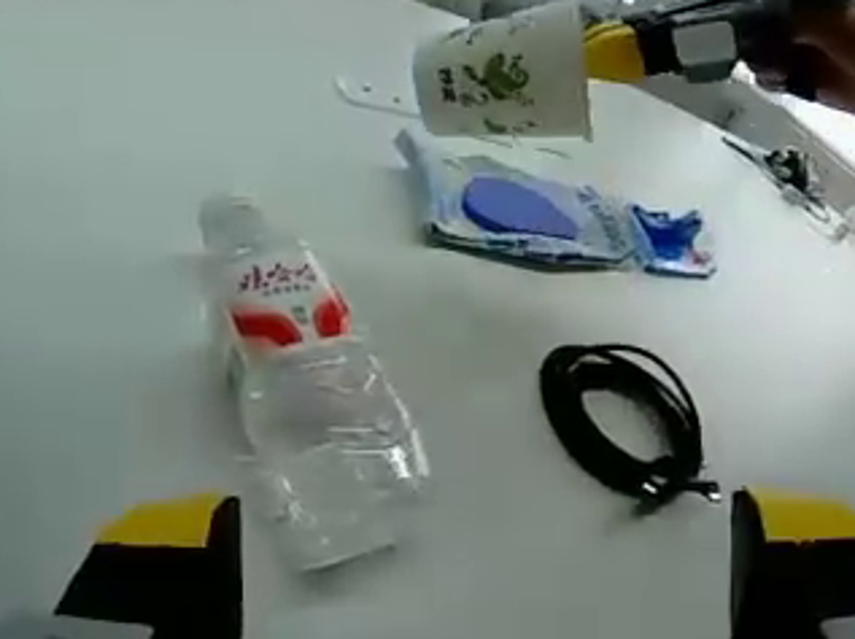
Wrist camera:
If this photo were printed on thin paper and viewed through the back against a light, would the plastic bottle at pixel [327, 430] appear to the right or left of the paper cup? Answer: Right.
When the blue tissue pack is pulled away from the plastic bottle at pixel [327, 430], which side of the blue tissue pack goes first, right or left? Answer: Right.
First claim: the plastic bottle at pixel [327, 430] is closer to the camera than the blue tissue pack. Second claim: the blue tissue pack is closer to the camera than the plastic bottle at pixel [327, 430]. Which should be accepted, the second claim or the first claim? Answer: The first claim.
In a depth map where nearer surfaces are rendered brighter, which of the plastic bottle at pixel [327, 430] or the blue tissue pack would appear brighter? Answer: The plastic bottle.
